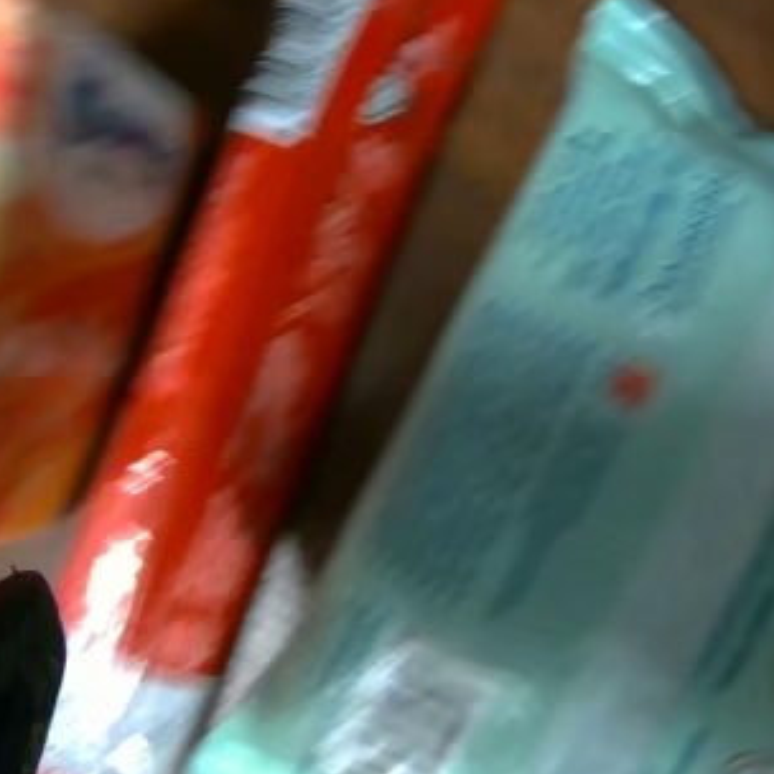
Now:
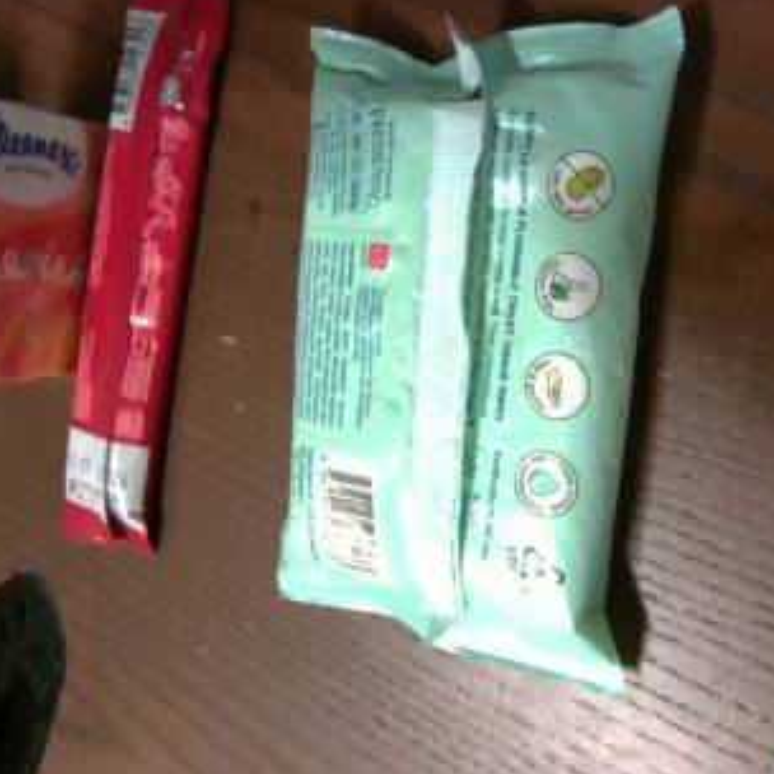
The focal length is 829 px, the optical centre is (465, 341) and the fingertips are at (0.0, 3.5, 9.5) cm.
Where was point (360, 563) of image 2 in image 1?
out of view
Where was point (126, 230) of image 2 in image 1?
[250, 306]
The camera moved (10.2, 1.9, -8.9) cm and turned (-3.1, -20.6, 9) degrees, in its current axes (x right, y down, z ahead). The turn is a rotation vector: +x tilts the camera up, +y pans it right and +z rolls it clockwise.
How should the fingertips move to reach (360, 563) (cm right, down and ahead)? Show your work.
Same point in image 1: out of view, so can't triangulate
Depth by eye ≈ 18.0 cm
Right of the camera = (x − centre x) × depth ÷ focal length = (360 − 465) × 18.0 ÷ 829 = -2.3 cm
Down from the camera = (y − centre y) × depth ÷ focal length = (563 − 341) × 18.0 ÷ 829 = 4.8 cm
Offset = (right, down, depth) − fingertips = (-2.3, 4.8, 18.0) − (0.0, 3.5, 9.5) = (-2.3, 1.3, 8.5) cm
Between the fingers? no
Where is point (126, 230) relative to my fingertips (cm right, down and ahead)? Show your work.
Same point in image 1: (250, 306)
Lens distortion: small
Without the rotation = (250, 306) rotated by (3.1, 20.6, -9) degrees = (545, 272)
Parallax in x = 545 − 126 = 419 px
Pixels from centre = 545 − 465 = 80 px
Depth = (focal length × move right − pixels from centre × move ahead) ÷ parallax = (829 × 10.2 − 80 × (-8.9)) ÷ 419 = (8455.8 − (-712)) ÷ 419 = 9167.8 ÷ 419 = 21.9 cm
Right of the camera = (x − centre x) × depth ÷ focal length = (126 − 465) × 21.9 ÷ 829 = -9.0 cm
Down from the camera = (y − centre y) × depth ÷ focal length = (230 − 341) × 21.9 ÷ 829 = -2.9 cm
Offset = (right, down, depth) − fingertips = (-9.0, -2.9, 21.9) − (0.0, 3.5, 9.5) = (-9.0, -6.4, 12.4) cm
Between the fingers? no
